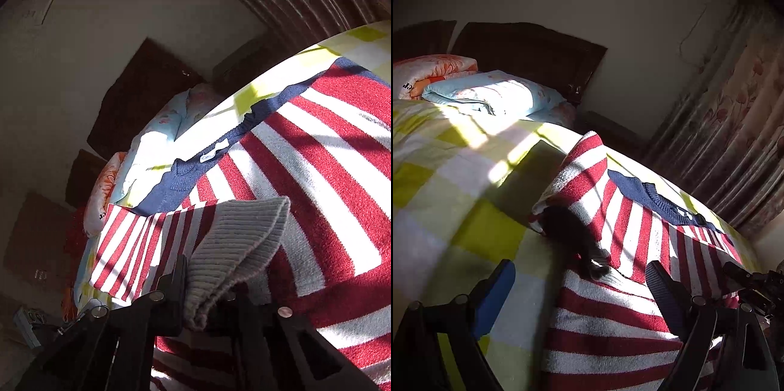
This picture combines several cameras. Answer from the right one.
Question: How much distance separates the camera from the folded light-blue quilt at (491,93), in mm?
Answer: Close to 577 millimeters.

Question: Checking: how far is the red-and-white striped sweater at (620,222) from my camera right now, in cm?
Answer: About 19.6 centimeters.

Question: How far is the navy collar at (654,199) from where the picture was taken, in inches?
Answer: Somewhere near 11.4 inches.

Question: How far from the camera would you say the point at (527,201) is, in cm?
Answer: It's roughly 18.1 centimeters from the lens.

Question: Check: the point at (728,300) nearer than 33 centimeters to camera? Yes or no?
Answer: Yes

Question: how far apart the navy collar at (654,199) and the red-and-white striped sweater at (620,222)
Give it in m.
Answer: Around 0.121 meters, point to point.

